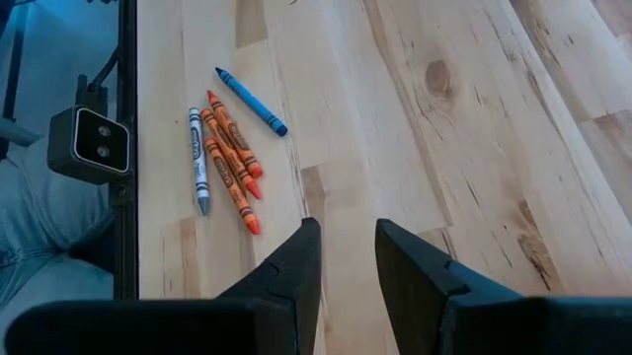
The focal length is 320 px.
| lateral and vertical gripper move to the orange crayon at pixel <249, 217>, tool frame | 6.2 cm to the left / 4.9 cm down |
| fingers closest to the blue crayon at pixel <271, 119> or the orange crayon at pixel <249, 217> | the orange crayon |
